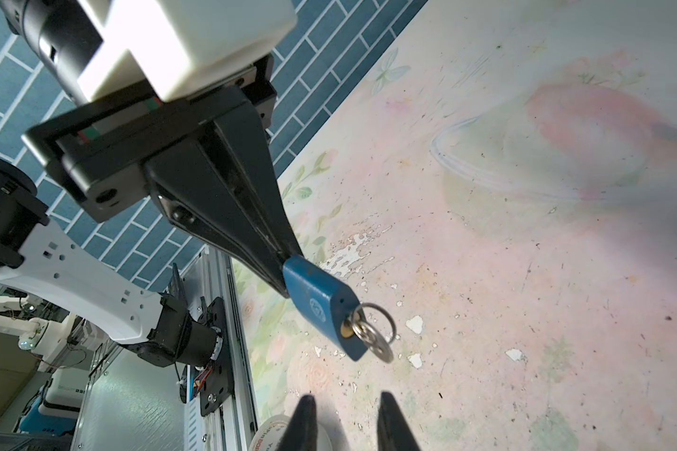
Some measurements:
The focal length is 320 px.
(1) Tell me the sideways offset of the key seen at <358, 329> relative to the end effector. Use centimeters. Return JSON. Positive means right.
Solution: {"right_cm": 0.7}
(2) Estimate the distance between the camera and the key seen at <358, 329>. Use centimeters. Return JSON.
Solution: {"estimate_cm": 11.1}
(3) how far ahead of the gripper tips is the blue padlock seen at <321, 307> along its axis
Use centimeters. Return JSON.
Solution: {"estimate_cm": 2.7}
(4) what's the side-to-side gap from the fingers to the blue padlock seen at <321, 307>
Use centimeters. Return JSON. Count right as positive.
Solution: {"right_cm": -0.5}
